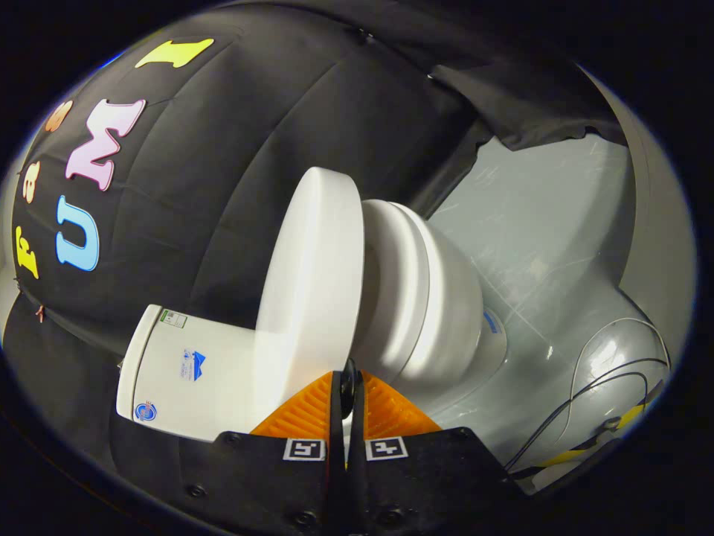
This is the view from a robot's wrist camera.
* **the grey floor seen at <534, 246> depth from viewpoint:** 46 centimeters.
* **the spot at <217, 305> observed depth:** 79 centimeters.
* **the tank z-depth:** 35 centimeters.
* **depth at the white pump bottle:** No white pump bottle visible.
